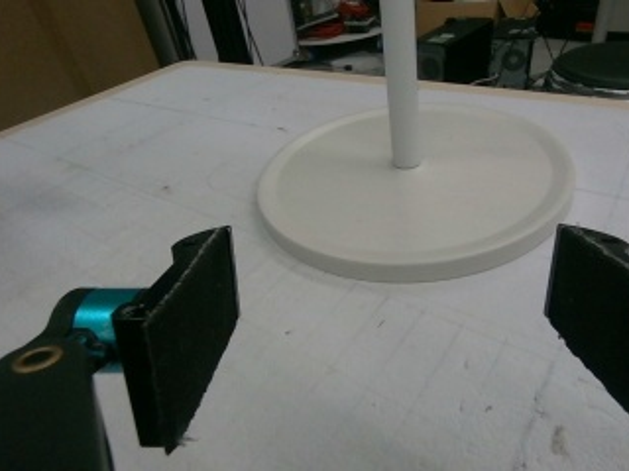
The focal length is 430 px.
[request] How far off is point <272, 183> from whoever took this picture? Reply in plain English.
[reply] The estimated depth of point <272, 183> from the camera is 29.7cm.
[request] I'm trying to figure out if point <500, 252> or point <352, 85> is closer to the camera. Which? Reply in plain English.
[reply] For point <500, 252> versus point <352, 85>, closer to the camera is point <500, 252>.
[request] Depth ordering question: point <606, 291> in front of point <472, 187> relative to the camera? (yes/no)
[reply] yes
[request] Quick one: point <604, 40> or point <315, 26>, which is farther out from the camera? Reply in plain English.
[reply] Of point <315, 26> and point <604, 40>, the one with the larger depth is point <315, 26>.
